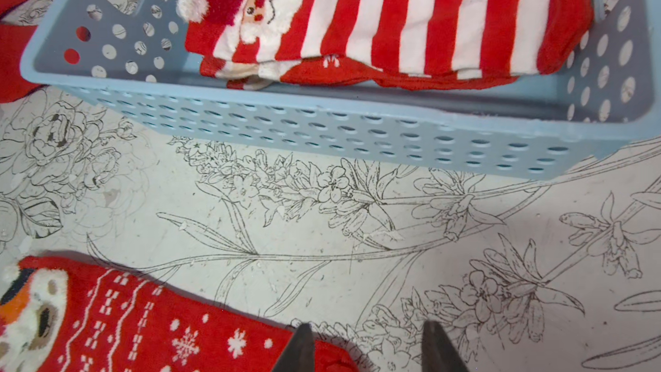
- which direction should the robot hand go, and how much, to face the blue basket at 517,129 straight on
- 49 millimeters to the right and 47 millimeters up.
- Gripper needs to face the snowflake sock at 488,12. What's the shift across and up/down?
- 63 millimeters to the right and 75 millimeters up.
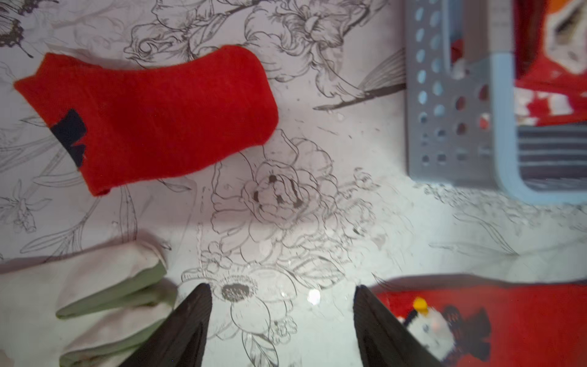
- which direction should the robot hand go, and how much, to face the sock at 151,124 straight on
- 98 millimeters to the left and 53 millimeters up.
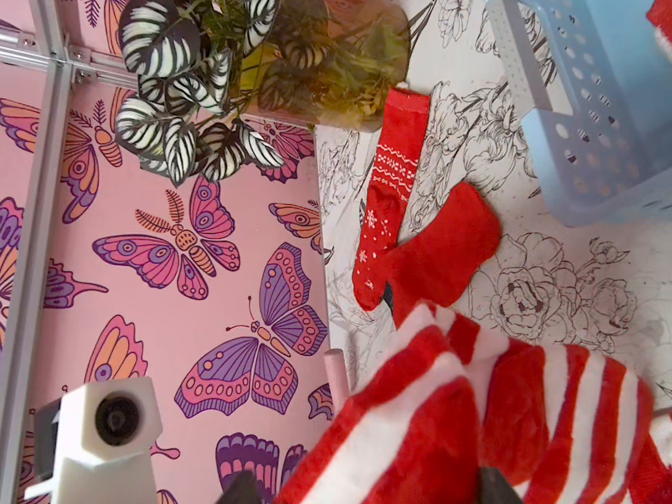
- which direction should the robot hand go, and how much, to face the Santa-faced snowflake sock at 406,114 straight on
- 40 millimeters to the right and 14 millimeters up.
